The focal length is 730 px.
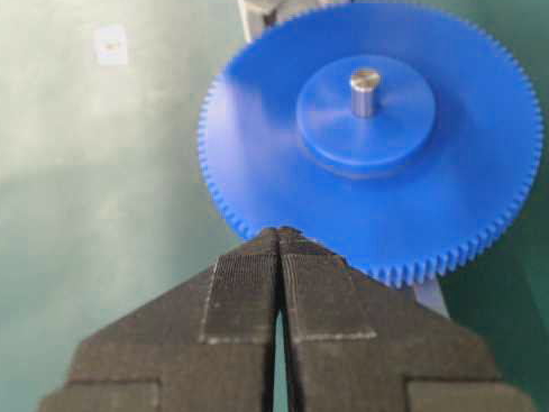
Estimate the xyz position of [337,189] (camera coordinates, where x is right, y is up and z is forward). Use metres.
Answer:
(0.026, 0.007, 0.303)

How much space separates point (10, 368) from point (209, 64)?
7.62 inches

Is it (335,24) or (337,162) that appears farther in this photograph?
(335,24)

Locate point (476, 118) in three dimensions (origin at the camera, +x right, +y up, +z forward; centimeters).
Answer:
(8.6, 3.7, 31.2)

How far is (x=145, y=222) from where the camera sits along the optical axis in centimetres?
36.5

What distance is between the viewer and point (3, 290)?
35.5 centimetres

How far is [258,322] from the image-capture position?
10.5 cm

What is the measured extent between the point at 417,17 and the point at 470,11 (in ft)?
0.271

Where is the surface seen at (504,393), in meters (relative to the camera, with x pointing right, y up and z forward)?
(0.025, -0.021, 0.079)

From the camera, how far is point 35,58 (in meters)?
0.432

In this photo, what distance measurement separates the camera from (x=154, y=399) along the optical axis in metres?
0.081

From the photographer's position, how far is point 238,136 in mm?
321

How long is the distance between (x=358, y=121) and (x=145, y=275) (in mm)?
127

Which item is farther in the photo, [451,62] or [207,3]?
[207,3]

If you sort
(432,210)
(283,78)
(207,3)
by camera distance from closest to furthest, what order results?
(432,210) < (283,78) < (207,3)

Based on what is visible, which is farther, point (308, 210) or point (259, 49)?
point (259, 49)

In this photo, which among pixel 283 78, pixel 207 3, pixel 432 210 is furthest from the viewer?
pixel 207 3

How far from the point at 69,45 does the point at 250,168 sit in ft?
0.598

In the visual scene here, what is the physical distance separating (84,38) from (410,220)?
0.243m

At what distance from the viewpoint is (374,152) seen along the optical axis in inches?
11.76

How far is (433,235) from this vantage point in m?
0.288

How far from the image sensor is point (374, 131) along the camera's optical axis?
303mm
